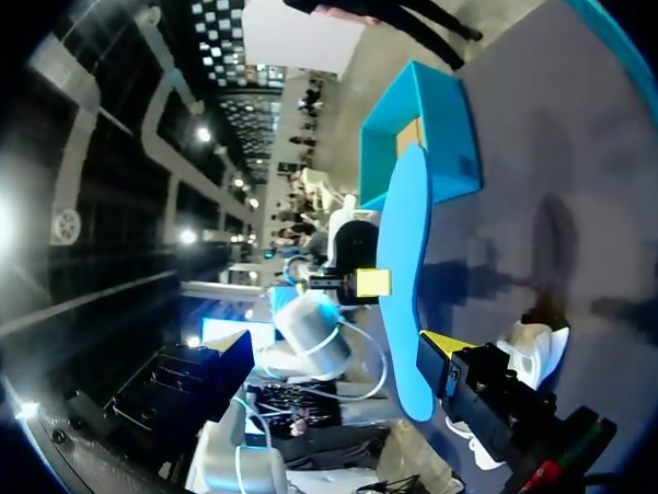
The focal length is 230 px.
(1) Which is the far one, the insole at [407, 276] or pixel [336, 147]?
Solution: Pixel [336, 147].
(2) What depth would a depth sensor at the camera report for pixel [267, 107]? Write numbers in words.
Solution: Six hundred twenty-three centimetres.
(3) What's the depth of pixel [486, 256] in this frame? Write numbers in words.
Solution: Thirty-seven centimetres.
